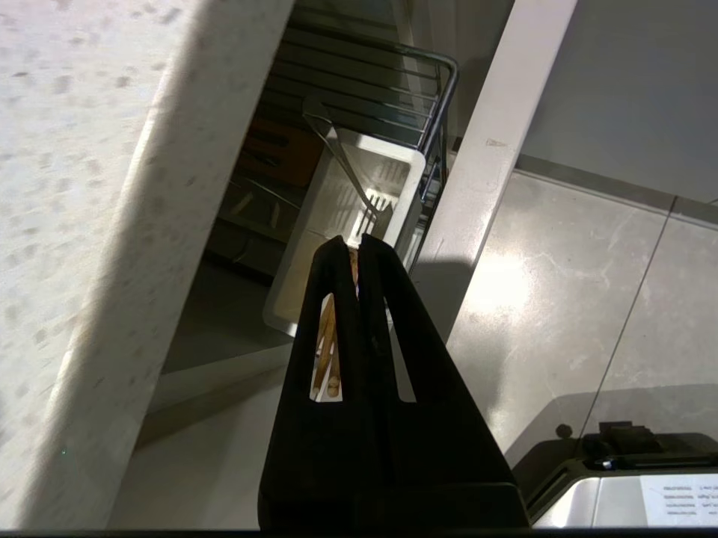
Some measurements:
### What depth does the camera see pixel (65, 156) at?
~13.3 centimeters.

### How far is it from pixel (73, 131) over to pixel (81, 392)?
~7.6 centimeters.

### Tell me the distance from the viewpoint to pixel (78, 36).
~13.6 centimeters.

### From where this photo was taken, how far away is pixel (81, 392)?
~13.4 centimeters.

